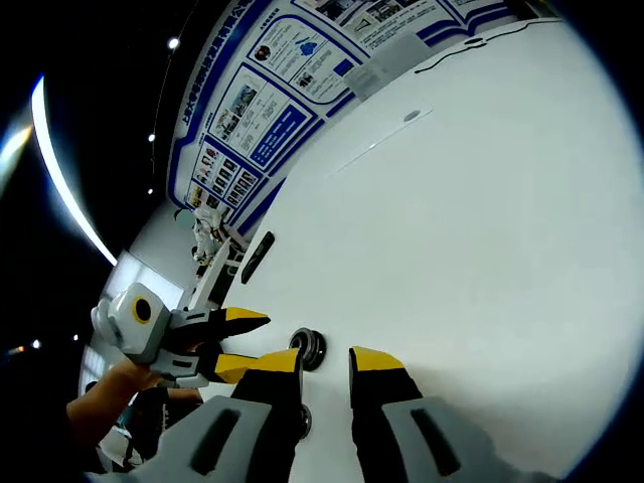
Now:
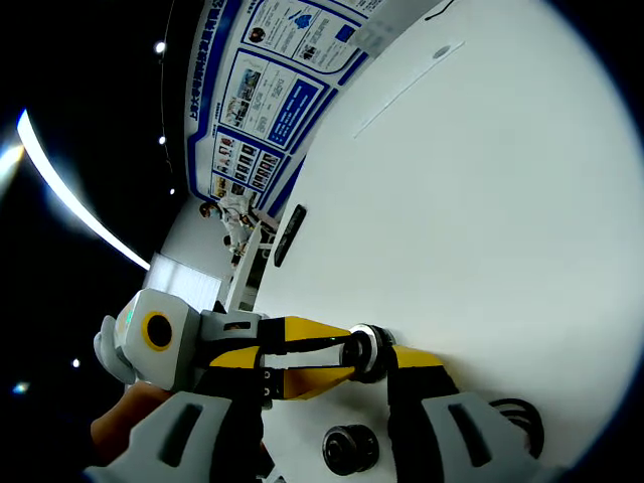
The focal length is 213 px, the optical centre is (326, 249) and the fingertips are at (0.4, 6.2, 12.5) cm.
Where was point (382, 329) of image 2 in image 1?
[320, 332]
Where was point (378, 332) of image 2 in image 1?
[317, 333]
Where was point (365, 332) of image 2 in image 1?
[308, 331]
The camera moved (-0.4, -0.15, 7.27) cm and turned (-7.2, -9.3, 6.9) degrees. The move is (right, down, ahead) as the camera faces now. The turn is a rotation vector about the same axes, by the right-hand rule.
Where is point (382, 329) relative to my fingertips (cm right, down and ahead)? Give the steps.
In image 1: (320, 332)
Lens distortion: small
Without the rotation = (320, 332) rotated by (7.2, 9.3, -6.9) degrees = (362, 301)
Disparity in y = 301 - 329 = -28 px
Pixels from centre = 301 - 249 = 52 px
Depth = (focal length * move down - pixels from centre * move ahead) / disparity = (213 * (-0.15) - 52 * 7.27) / (-28) = (-31.95 - 378.04) / (-28) = -409.99 / (-28) = 14.6 cm
Right of the camera ~ 4.2 cm
Down from the camera ~ 5.9 cm
Offset = (right, down, depth) - fingertips = (4.2, 5.9, 14.6) - (0.4, 6.2, 12.5) = (3.8, -0.3, 2.1) cm
Between the fingers? no
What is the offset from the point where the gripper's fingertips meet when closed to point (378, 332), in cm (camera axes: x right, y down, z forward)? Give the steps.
In image 1: (317, 333)
Lens distortion: small
Without the rotation = (317, 333) rotated by (7.2, 9.3, -6.9) degrees = (360, 302)
Disparity in y = 302 - 332 = -30 px
Pixels from centre = 302 - 249 = 53 px
Depth = (focal length * move down - pixels from centre * move ahead) / disparity = (213 * (-0.15) - 53 * 7.27) / (-30) = (-31.95 - 385.31) / (-30) = -417.26 / (-30) = 13.9 cm
Right of the camera ~ 3.7 cm
Down from the camera ~ 5.8 cm
Offset = (right, down, depth) - fingertips = (3.7, 5.8, 13.9) - (0.4, 6.2, 12.5) = (3.3, -0.4, 1.4) cm
Between the fingers? maybe
